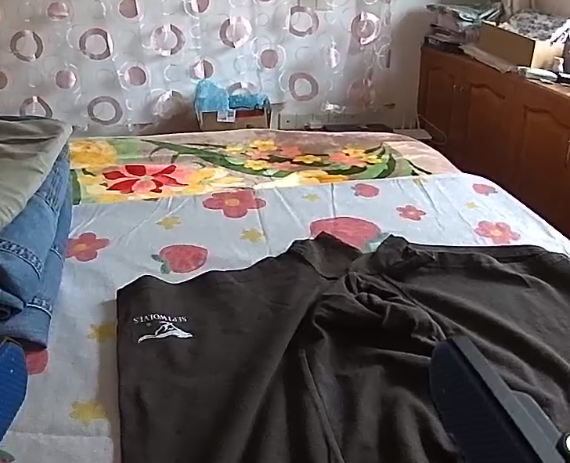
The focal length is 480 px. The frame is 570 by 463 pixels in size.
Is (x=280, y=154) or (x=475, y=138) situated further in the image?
(x=475, y=138)

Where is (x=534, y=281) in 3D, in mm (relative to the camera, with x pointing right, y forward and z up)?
(232, 407, -48)

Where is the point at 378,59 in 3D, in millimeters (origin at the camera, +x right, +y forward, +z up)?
(454, 2158, 796)

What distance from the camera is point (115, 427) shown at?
26.6 centimetres

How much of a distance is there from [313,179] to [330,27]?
3.616 feet

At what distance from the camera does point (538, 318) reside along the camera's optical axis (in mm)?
364

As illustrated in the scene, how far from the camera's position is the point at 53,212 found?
14.63 inches

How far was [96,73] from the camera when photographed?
1910 millimetres

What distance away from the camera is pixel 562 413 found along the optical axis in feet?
0.900

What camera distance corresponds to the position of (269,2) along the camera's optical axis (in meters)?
1.949

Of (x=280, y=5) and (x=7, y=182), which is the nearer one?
(x=7, y=182)

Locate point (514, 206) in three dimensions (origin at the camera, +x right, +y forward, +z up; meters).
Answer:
(0.281, 0.547, 0.028)

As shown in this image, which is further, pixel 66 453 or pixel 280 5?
pixel 280 5

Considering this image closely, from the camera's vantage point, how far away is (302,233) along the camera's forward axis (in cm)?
48.3

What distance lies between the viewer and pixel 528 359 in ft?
1.056

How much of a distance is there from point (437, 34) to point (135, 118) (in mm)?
1479

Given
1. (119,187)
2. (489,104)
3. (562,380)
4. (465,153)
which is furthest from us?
(465,153)

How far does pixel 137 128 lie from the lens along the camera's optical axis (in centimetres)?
206.4

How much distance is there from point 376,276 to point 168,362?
0.613 ft

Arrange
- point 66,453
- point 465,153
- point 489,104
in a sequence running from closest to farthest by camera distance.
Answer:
point 66,453 → point 489,104 → point 465,153

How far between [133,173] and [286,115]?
1.094m

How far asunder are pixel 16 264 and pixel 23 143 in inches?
6.41

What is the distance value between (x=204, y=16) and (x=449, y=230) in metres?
1.770
